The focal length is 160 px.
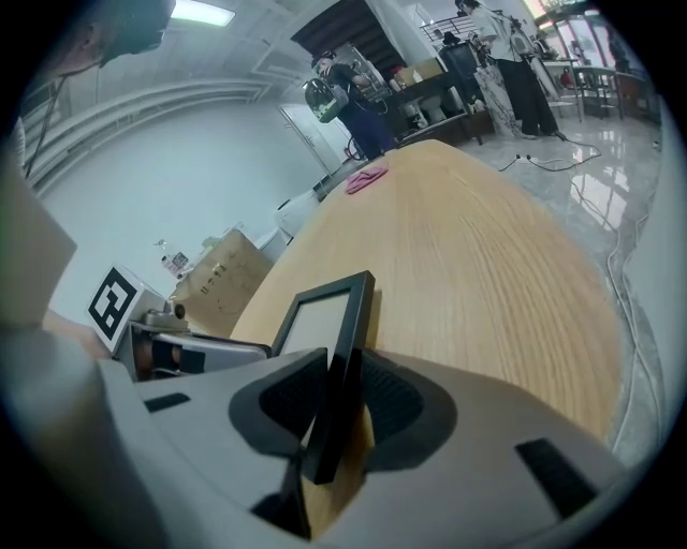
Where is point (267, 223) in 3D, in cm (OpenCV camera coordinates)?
(-95.2, -63.7, 193.4)

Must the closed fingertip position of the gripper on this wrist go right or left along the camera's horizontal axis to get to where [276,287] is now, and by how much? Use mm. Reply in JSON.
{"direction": "left", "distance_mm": 118}

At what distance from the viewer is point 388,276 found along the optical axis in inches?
6.04

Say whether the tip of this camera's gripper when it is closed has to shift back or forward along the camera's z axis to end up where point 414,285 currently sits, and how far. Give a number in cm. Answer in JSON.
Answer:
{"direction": "forward", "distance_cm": 2.1}

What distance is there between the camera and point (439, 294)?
109 millimetres

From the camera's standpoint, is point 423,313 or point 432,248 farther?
point 432,248

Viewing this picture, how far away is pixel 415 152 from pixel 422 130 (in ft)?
5.23

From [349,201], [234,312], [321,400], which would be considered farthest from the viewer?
[234,312]

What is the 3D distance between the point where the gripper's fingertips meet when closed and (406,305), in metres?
0.07

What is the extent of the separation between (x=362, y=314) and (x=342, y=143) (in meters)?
6.19

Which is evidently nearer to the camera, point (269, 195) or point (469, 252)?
point (469, 252)

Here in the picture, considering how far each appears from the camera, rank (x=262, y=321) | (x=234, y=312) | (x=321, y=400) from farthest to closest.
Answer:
1. (x=234, y=312)
2. (x=262, y=321)
3. (x=321, y=400)

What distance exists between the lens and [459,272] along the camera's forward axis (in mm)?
109

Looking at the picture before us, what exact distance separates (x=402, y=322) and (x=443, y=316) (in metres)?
0.03

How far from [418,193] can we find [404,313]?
208 millimetres

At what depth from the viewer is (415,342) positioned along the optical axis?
97 mm

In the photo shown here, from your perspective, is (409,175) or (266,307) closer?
(266,307)

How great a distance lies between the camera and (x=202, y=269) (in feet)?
2.23

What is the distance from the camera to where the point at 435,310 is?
104 mm

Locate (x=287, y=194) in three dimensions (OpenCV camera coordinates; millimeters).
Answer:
(-844, -1210, 2290)

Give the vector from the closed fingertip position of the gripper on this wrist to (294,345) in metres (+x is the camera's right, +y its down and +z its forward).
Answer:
(-0.034, 0.010, 0.024)

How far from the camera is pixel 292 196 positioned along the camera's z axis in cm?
237.1

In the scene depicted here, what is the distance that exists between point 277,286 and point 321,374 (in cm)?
23.4

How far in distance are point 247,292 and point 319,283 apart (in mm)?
805

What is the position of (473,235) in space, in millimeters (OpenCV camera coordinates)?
(119, -34, 121)

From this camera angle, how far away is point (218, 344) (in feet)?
0.37

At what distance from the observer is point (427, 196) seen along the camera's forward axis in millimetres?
208
